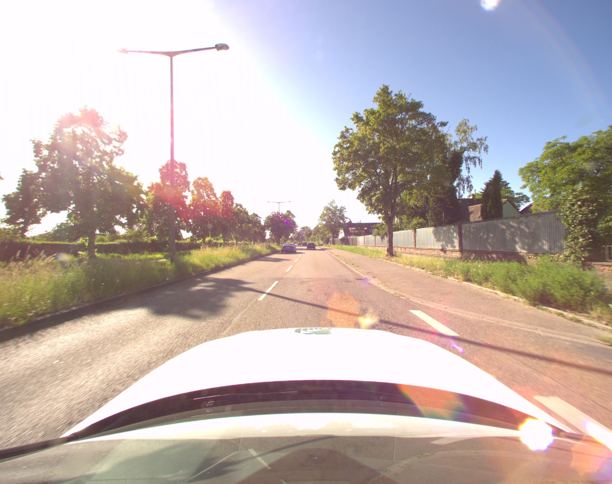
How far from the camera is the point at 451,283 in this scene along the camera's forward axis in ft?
24.4

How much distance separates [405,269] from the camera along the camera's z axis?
11012mm

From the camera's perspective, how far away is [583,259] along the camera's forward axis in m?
7.41

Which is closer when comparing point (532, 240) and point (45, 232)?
point (532, 240)

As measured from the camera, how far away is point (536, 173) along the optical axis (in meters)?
26.2

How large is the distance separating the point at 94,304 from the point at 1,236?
25.7m

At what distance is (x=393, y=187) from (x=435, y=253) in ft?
18.6

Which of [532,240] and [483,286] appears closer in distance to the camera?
[483,286]

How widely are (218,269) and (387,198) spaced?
34.6 feet

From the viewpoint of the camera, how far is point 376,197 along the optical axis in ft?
44.5

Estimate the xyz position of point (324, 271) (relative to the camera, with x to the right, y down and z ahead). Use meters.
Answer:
(0.74, 1.61, 12.17)

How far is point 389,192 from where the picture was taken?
13839 mm

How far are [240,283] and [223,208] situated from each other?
52.3m

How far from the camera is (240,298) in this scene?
6.33m

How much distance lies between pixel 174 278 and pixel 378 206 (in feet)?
42.0

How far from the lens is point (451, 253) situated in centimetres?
1480

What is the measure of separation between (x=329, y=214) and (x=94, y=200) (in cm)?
4427

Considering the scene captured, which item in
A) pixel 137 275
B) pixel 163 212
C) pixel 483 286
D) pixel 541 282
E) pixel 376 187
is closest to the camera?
pixel 541 282

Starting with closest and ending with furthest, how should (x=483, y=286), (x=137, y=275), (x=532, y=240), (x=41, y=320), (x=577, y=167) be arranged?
1. (x=41, y=320)
2. (x=483, y=286)
3. (x=137, y=275)
4. (x=532, y=240)
5. (x=577, y=167)

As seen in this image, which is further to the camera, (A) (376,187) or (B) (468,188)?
(B) (468,188)

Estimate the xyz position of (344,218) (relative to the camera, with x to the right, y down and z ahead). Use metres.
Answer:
(9.11, -5.93, 61.26)

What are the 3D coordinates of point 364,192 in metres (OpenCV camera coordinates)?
(3.48, -3.05, 14.74)

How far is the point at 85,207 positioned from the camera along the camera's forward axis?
20.3 meters
